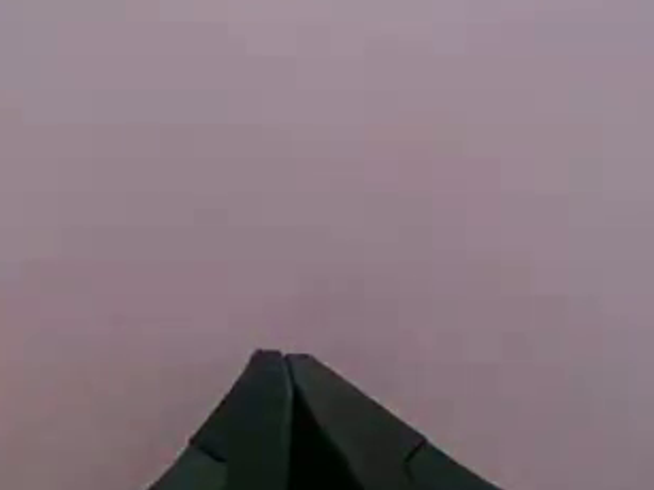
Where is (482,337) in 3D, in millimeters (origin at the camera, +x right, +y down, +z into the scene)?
(25, 15, 119)

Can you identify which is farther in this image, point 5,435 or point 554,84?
point 554,84

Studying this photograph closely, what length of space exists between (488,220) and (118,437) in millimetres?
73

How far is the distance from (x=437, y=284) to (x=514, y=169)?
0.091 ft

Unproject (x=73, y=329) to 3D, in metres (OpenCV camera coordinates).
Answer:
(-0.042, 0.014, 0.110)

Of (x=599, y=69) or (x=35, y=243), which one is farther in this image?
(x=599, y=69)

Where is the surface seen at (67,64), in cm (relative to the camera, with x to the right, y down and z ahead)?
(-5.1, -3.5, 13.0)

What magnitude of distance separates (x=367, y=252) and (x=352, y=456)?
0.179 feet

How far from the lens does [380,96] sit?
13.6 centimetres

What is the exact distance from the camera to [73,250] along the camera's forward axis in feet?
0.38

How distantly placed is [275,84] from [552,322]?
0.07m

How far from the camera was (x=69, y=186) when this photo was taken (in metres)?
0.12

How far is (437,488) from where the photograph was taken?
6.6cm

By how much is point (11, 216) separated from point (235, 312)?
0.142ft

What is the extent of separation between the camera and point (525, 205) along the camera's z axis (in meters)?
0.13

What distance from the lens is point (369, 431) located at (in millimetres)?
78

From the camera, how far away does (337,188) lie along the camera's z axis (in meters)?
0.13

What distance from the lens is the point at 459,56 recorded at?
142 millimetres

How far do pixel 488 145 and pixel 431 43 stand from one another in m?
0.03

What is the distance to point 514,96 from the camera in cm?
13.9

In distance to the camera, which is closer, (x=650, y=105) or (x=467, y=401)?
(x=467, y=401)
